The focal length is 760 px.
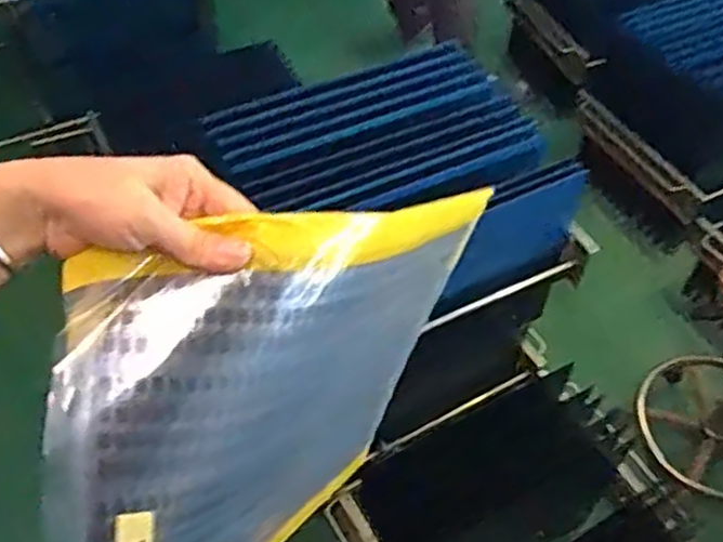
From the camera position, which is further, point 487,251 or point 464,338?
point 464,338

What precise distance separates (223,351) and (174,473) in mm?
71

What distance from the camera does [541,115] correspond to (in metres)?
2.212

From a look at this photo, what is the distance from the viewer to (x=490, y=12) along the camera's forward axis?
2381 millimetres

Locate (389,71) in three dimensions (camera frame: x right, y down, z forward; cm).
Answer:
(4.1, -29.8, 117.0)

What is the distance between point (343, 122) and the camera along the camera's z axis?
1.128m

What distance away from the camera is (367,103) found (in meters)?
1.140

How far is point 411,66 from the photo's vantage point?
1180mm

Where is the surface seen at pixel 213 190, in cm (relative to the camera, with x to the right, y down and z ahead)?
(-8.1, -4.3, 41.7)

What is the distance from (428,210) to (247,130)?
64.0cm

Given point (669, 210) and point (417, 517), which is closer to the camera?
point (417, 517)

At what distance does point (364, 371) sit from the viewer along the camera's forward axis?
0.577 m

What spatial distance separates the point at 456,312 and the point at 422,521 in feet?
1.175

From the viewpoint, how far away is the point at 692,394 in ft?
5.272

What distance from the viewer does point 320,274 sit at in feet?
1.445

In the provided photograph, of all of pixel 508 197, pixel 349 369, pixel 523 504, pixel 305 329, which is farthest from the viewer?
pixel 523 504

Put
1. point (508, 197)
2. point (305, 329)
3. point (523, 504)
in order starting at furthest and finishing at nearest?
point (523, 504)
point (508, 197)
point (305, 329)

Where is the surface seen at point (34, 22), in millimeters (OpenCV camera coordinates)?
(-698, -528, 1657)

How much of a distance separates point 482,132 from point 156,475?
835mm

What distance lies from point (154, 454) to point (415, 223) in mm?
220

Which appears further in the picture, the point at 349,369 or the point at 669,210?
the point at 669,210

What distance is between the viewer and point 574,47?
2.076 meters

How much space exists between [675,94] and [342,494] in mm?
1481
